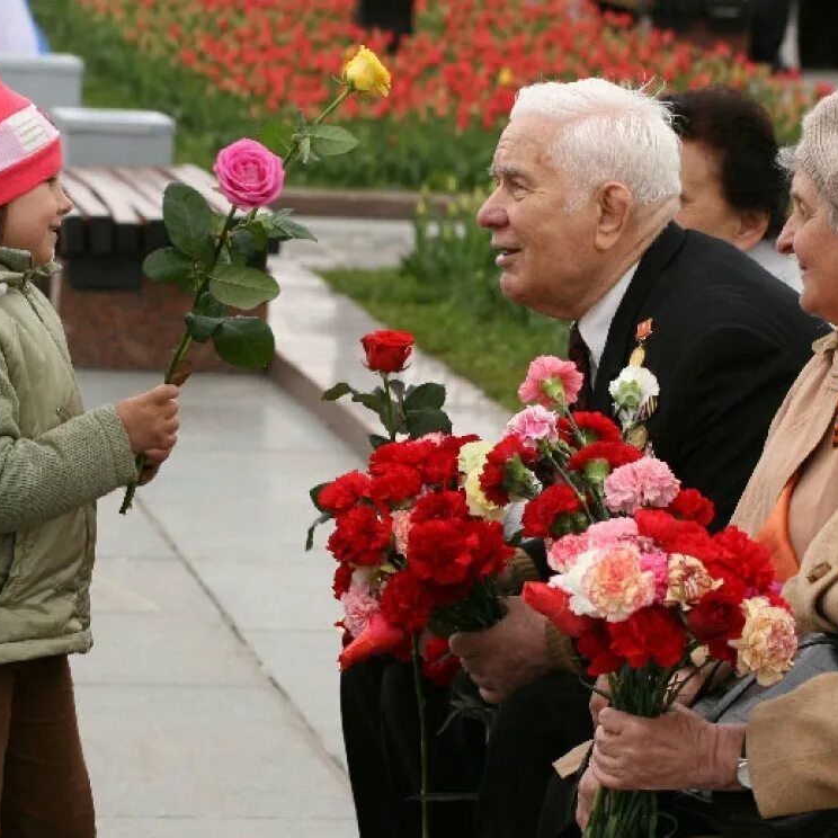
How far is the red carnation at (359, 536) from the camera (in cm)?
646.2
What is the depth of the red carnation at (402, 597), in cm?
638.6
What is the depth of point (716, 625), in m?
5.386
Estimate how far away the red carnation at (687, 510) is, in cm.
582.0
